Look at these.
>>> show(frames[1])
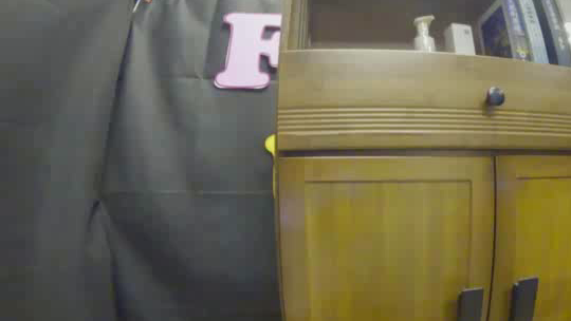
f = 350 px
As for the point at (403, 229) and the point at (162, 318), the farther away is the point at (162, 318).
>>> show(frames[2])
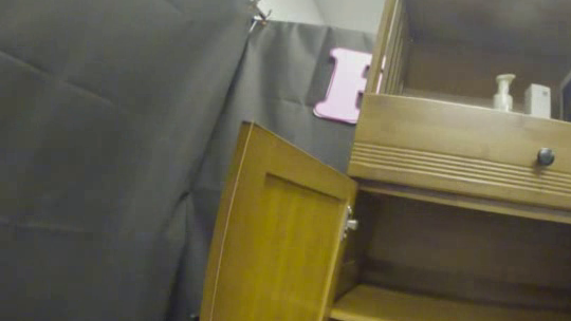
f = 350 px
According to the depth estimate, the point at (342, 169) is 105.2 centimetres from the camera.
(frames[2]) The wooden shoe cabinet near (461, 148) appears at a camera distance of 44.3 centimetres.
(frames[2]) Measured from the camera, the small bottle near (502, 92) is 63.4 centimetres away.
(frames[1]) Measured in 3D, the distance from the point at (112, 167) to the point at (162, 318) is 42.5 centimetres.
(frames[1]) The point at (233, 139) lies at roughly 71.5 centimetres from the camera.
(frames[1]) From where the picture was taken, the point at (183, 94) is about 74.6 centimetres away.
